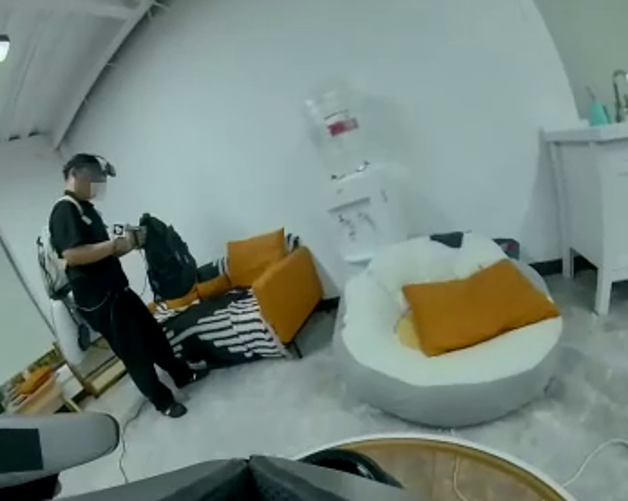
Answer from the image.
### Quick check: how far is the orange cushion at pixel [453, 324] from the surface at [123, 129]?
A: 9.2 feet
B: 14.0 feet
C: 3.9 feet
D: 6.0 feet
A

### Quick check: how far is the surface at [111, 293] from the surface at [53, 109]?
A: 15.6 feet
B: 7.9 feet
B

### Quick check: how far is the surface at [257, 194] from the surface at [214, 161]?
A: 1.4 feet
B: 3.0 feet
A

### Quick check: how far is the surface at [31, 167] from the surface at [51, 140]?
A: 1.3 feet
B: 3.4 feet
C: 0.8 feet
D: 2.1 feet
A

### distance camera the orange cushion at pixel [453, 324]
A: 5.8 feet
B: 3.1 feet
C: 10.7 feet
B

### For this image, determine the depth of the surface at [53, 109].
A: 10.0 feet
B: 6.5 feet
B

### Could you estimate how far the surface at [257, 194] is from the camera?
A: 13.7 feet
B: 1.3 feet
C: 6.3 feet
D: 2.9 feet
C

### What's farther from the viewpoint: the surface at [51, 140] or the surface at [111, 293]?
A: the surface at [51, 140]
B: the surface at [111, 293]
A

